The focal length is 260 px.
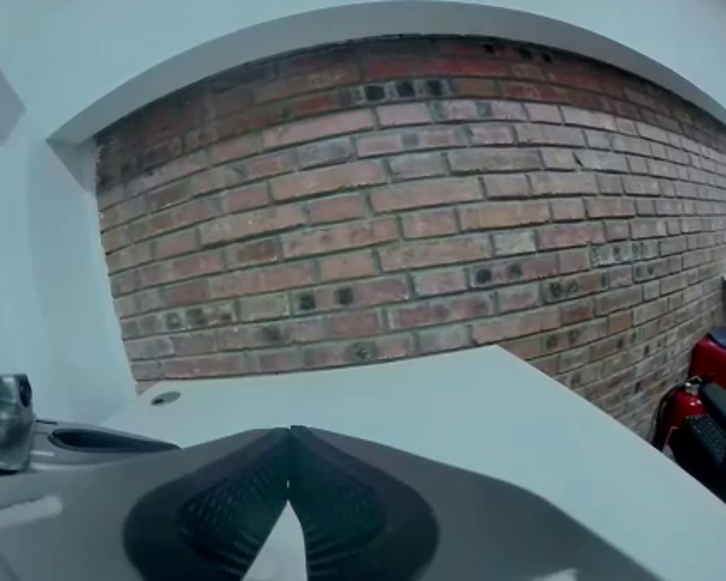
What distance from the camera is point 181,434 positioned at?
0.30m

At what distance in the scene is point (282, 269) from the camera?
0.50m

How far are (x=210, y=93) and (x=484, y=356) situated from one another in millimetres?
819

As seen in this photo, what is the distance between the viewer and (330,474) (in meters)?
0.07

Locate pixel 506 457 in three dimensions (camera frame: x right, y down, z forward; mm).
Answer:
(164, 172, 244)

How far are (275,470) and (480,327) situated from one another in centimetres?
54.7

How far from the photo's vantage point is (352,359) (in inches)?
20.86

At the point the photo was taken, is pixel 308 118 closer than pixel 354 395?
No

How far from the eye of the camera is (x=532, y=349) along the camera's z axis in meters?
0.57

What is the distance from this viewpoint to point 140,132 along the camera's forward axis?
1.419 ft

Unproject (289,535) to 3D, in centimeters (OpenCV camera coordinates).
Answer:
(-5.1, 21.8, 16.7)

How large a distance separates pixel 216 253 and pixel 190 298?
12.0 centimetres

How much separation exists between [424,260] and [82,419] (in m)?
0.83

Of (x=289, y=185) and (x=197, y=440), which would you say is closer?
(x=197, y=440)

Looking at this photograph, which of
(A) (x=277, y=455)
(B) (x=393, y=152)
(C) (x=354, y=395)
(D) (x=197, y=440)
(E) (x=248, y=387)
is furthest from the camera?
(B) (x=393, y=152)

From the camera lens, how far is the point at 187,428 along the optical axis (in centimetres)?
31.9

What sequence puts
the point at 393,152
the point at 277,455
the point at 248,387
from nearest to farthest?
the point at 277,455
the point at 248,387
the point at 393,152

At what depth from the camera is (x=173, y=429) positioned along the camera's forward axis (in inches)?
12.14

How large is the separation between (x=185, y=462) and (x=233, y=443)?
22 millimetres

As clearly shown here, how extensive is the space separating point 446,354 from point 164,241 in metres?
0.67

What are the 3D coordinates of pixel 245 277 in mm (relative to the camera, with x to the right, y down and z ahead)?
(-241, -29, 494)

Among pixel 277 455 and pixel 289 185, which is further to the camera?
pixel 289 185

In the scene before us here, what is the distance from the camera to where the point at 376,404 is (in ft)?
1.27
